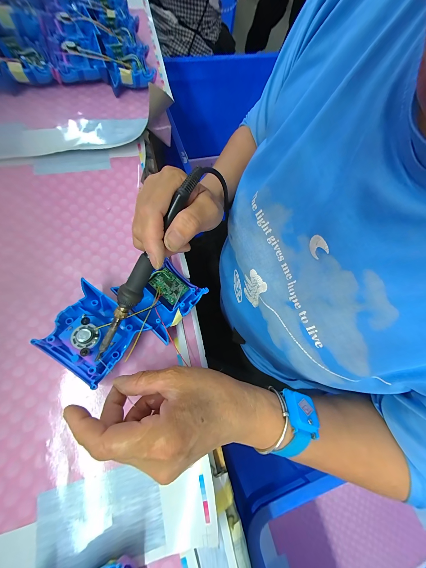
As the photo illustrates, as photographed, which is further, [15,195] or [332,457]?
[15,195]

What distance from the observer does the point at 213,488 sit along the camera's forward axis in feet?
0.69

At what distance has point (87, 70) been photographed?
354 mm

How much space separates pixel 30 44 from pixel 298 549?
1.22 metres

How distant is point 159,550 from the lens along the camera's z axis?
19.1cm

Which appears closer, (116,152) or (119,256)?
(119,256)

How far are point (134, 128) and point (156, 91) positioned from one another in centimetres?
6.8

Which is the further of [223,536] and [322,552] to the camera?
[322,552]

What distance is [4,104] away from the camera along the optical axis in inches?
13.23

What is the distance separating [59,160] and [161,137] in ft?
0.61

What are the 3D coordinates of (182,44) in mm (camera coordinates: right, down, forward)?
(-104, -808, 704)

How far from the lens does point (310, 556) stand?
0.53m

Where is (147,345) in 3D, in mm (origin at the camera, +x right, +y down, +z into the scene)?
(-81, 76, 259)

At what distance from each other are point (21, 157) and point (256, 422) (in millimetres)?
461

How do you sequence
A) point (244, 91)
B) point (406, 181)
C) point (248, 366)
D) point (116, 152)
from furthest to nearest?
point (244, 91)
point (248, 366)
point (116, 152)
point (406, 181)

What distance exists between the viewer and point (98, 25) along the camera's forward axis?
1.230 ft

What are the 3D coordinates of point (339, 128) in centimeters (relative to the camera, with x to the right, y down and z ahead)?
(9.6, -11.8, 15.9)

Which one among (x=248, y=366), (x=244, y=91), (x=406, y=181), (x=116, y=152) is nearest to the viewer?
(x=406, y=181)

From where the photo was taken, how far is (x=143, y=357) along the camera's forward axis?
25.3 cm

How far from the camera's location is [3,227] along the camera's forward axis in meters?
0.48

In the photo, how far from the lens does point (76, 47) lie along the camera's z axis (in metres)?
0.35

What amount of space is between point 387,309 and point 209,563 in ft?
0.92

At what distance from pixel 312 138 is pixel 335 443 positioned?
29.5cm
